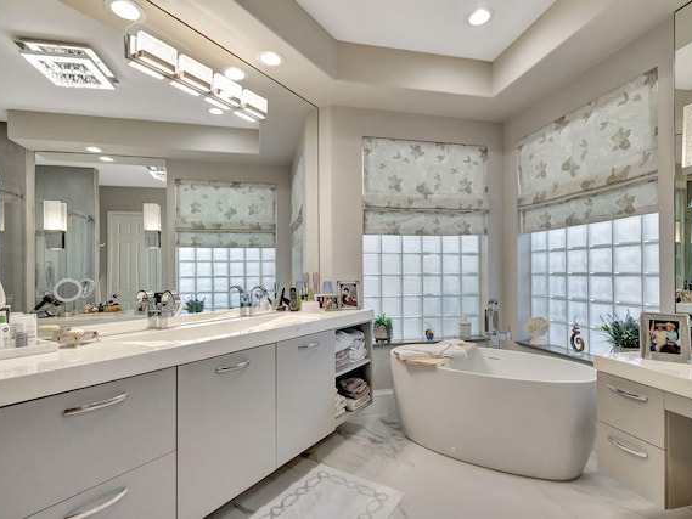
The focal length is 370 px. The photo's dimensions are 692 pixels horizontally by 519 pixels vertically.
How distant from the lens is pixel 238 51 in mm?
2226

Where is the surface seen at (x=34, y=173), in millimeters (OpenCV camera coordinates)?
(-1272, -353, 1565)

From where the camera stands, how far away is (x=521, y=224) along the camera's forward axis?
124 inches

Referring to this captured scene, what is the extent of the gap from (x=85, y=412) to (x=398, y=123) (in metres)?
2.80

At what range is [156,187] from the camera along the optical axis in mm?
2005

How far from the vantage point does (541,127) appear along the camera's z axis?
2.88 metres

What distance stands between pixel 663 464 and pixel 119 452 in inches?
79.4

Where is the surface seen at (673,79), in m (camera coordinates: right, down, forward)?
(1.75, -0.96, 1.95)

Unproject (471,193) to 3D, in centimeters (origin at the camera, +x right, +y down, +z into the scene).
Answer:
(111, -58, 326)

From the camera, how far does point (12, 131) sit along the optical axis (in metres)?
1.49

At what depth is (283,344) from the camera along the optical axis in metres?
1.96

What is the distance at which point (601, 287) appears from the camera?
2.58m

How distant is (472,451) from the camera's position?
85.0 inches

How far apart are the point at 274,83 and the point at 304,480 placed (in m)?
2.48

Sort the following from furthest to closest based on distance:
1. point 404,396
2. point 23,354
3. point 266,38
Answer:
point 404,396, point 266,38, point 23,354

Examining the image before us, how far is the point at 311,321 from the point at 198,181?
1045 mm

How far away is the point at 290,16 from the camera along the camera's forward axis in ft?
6.99

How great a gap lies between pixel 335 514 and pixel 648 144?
2597 millimetres

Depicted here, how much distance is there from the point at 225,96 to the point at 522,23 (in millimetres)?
1920

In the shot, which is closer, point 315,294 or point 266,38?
point 266,38

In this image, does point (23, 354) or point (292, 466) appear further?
point (292, 466)

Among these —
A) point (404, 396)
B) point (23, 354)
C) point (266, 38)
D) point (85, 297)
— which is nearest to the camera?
point (23, 354)

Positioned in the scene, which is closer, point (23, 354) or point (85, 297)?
point (23, 354)
